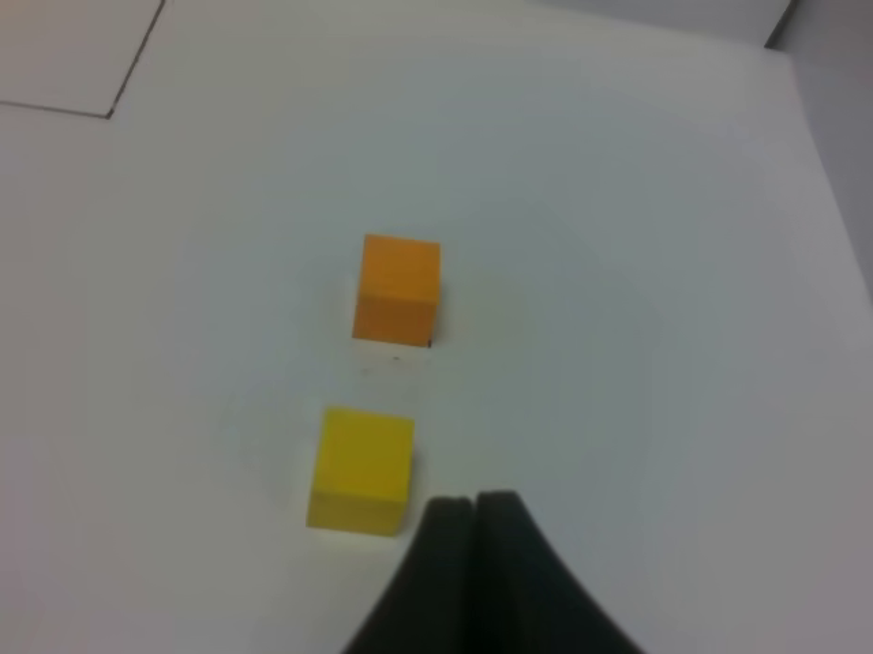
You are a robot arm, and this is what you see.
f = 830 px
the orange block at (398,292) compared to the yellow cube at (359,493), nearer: The yellow cube.
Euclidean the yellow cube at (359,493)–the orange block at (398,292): 110 millimeters.
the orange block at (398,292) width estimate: 41 millimeters.
